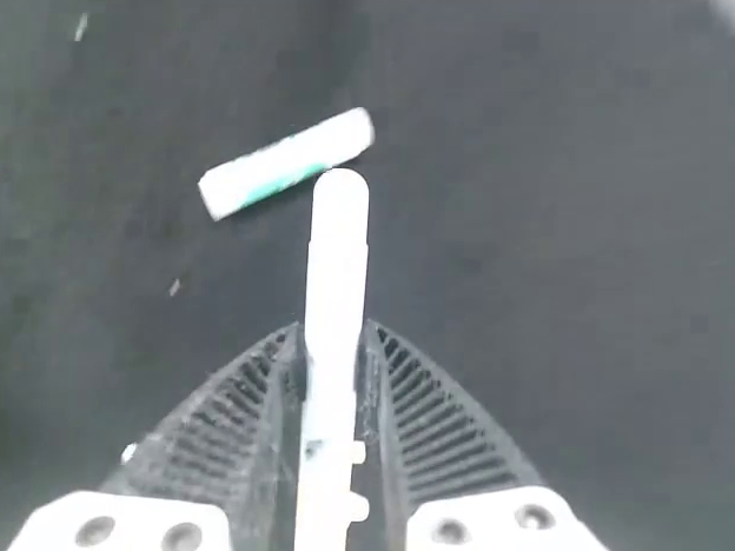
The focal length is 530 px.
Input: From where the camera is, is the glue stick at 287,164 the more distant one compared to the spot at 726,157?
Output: No
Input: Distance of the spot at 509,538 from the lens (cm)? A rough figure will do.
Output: About 7 centimeters
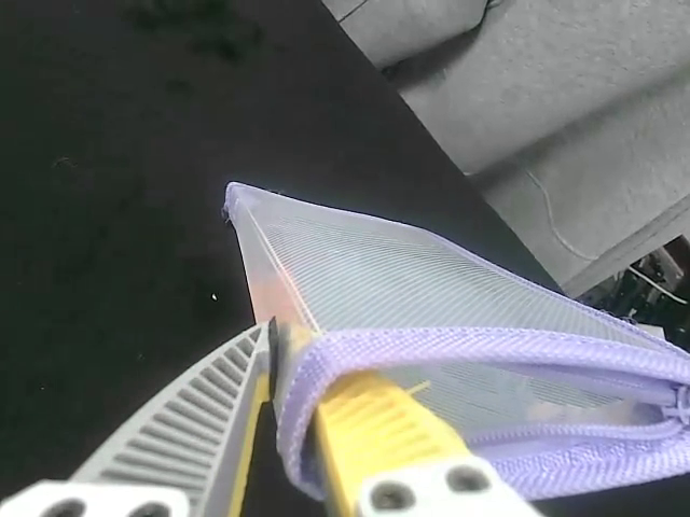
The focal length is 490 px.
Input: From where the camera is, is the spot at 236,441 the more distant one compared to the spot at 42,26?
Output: No
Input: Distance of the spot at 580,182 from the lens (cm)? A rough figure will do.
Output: About 58 centimeters
